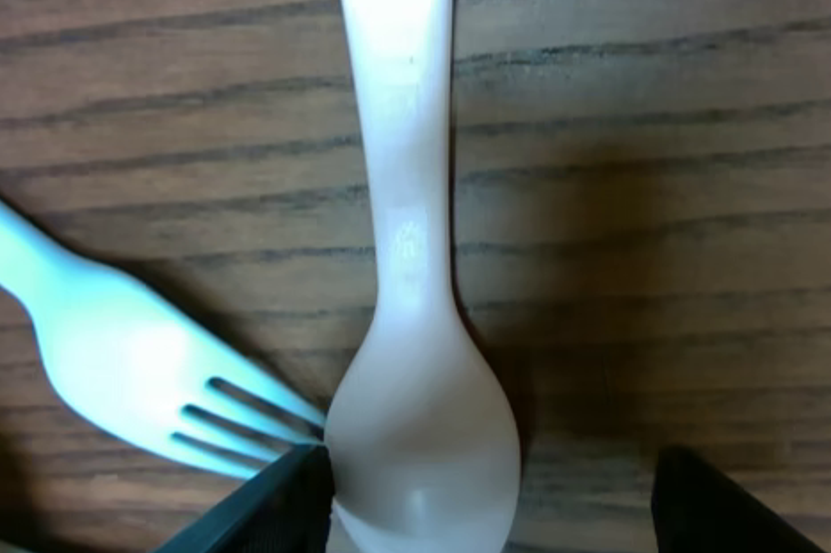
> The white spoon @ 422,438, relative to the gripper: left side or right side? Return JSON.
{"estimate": "left"}
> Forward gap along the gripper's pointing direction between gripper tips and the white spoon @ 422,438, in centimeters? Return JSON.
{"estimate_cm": 0.5}
